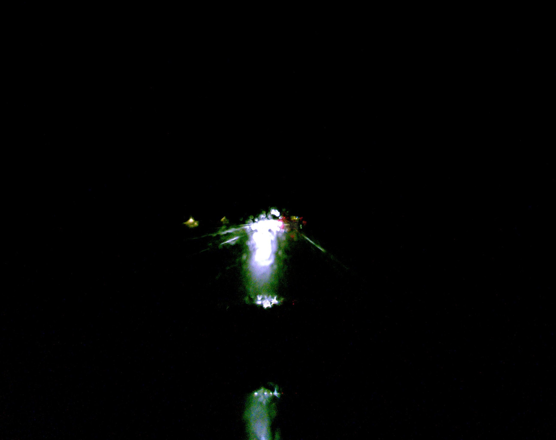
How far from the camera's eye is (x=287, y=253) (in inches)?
344

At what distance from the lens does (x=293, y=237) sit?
26.6m

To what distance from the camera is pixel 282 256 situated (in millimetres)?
8376

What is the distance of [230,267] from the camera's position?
6.84 meters

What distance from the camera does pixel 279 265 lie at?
695 centimetres

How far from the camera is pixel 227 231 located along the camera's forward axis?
27562mm

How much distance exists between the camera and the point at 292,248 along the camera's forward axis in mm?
10615

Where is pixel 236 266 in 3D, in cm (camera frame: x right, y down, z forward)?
(-146, 151, 662)

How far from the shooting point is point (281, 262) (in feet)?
24.0

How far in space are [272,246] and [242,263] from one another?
178 inches

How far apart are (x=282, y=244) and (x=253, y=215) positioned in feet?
217

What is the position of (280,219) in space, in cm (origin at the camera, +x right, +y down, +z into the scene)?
(-19, 10, 2659)

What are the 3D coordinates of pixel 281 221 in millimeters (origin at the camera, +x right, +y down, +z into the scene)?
(-81, 317, 26588)

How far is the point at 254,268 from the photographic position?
268 inches
